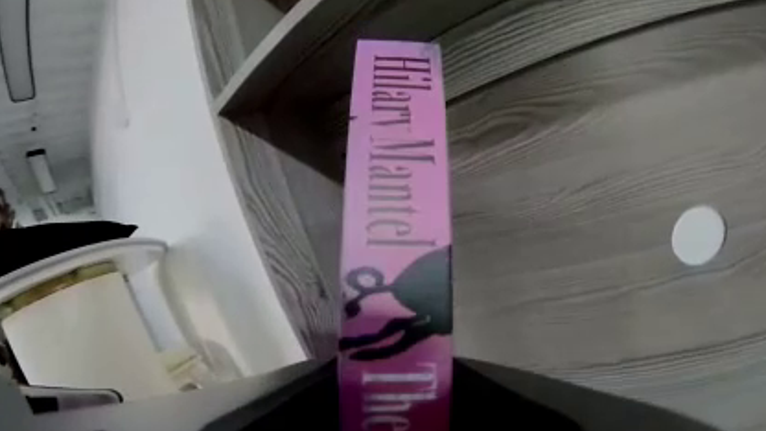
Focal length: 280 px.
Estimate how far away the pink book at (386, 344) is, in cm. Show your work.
Physical span ≈ 3.3 cm
Edge pixels: (339, 344), (452, 344)
Span in the image = 452 - 339 = 113 px
Depth = focal length * physical span / span in the image = 280 * 3.3 / 113 = 8.2 cm
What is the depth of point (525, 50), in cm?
17.7
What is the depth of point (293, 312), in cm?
21.6
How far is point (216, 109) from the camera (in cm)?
19.4
